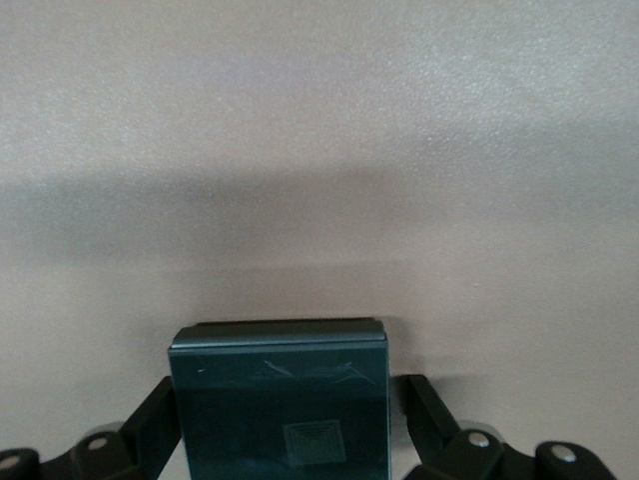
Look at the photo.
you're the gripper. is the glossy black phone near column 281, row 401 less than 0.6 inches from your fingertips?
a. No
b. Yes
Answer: a
